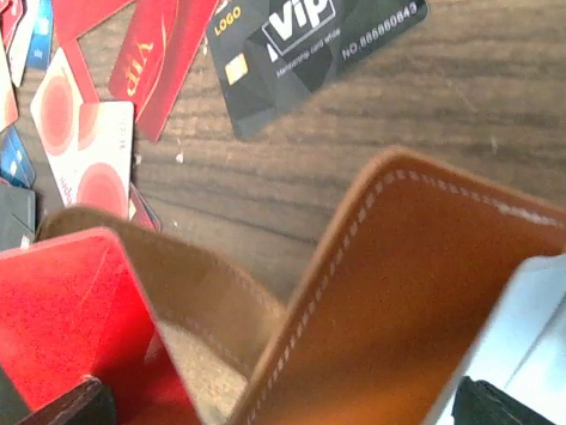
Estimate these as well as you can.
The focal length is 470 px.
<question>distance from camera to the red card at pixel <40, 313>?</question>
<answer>approximately 86 millimeters</answer>
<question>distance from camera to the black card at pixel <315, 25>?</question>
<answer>approximately 166 millimeters</answer>
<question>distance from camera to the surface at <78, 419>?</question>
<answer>approximately 78 millimeters</answer>
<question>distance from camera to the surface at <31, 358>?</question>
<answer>approximately 90 millimeters</answer>
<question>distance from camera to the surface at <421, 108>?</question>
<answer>approximately 143 millimeters</answer>
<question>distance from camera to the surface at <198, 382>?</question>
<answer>approximately 212 millimeters</answer>
